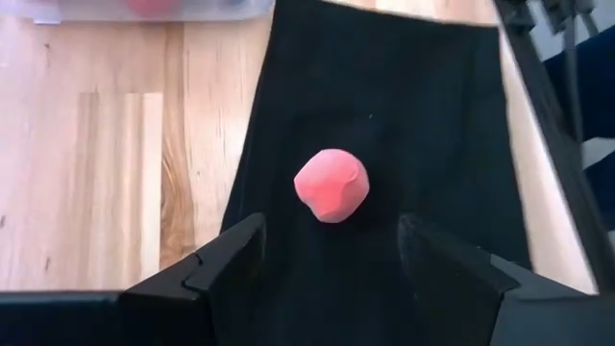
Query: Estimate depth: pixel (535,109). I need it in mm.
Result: Somewhere near 202 millimetres.
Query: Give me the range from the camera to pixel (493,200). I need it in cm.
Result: 16.6 centimetres, roughly.
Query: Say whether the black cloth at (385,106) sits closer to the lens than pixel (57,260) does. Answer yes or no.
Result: no
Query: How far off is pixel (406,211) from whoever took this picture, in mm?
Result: Close to 158 millimetres.
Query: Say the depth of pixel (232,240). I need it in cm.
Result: I'd estimate 8.0 centimetres.
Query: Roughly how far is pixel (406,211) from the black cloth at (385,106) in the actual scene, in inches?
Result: Straight line: 2.4 inches.
